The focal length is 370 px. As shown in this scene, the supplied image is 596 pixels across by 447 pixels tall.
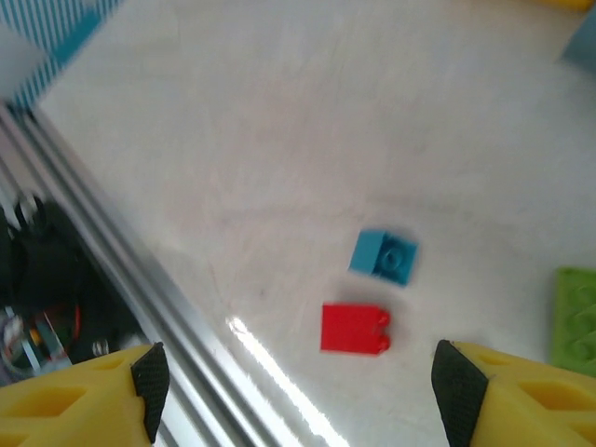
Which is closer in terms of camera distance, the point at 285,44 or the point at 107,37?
the point at 285,44

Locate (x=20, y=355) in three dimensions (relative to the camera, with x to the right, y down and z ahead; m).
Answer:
(-0.272, 0.130, 0.360)

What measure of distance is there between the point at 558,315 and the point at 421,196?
0.114 m

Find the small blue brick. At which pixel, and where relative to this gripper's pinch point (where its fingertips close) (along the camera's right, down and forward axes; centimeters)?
(384, 254), offset (6.1, -1.5, 15.8)

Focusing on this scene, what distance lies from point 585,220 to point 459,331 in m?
0.108

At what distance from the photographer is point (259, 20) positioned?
0.373 meters

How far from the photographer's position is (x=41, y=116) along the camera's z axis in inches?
17.96

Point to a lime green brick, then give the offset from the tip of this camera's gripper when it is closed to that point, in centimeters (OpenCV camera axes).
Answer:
(575,317), offset (16.7, 2.0, 12.3)

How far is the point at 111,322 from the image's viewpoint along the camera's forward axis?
1.080 ft

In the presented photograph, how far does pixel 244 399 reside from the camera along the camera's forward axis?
281 millimetres

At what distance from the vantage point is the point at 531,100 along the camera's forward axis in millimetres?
266

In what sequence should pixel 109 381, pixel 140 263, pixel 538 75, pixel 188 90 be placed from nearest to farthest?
pixel 109 381 < pixel 538 75 < pixel 140 263 < pixel 188 90

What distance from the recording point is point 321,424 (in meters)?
0.258

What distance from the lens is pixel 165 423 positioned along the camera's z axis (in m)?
0.298

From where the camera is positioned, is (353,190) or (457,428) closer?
(457,428)

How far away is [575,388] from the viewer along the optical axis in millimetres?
66

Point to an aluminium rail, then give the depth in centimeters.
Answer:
[140,279], 34.2 centimeters

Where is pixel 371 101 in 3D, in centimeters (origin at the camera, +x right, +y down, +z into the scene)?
(6.5, -10.4, 30.8)

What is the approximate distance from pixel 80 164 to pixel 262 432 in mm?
340

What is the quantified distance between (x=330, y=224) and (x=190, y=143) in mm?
169

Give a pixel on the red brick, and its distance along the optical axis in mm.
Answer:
[355,329], 237 mm
